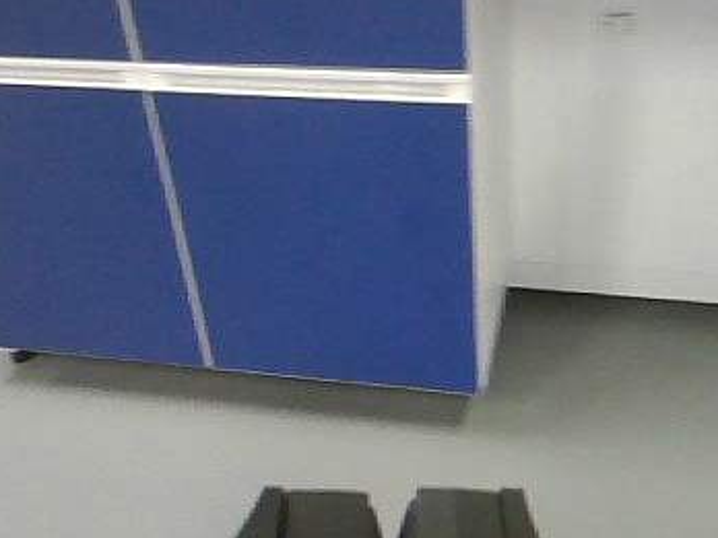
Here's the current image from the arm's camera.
(1) So how far away from us is the surface at (157, 258) in this picture? (Unit: m) A rough figure will do.
Solution: 1.4
(2) The surface at (9, 250) from the surface at (157, 258), distance? (Unit: m) A rough figure will do.
Solution: 0.2
(3) I want to know how far the surface at (9, 250) is from the camera. (Unit: m) A rough figure will do.
Solution: 1.4
(4) Judging from the image, how far is the surface at (423, 506) from the surface at (465, 475)? (Unit: m) A rough figure will do.
Solution: 1.2
